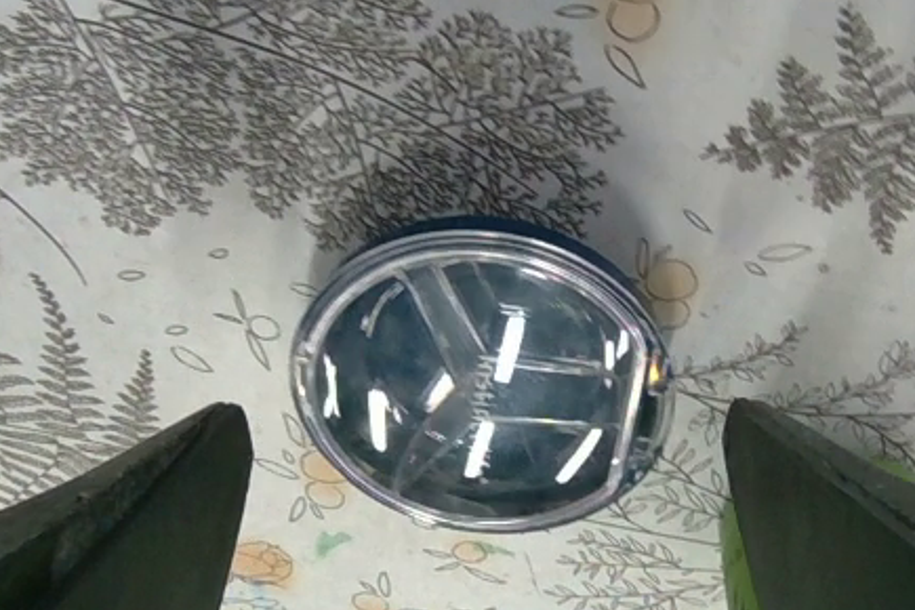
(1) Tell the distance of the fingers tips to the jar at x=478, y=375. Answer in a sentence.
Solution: Measured at the fingertips, my distance to the jar at x=478, y=375 is 30 mm.
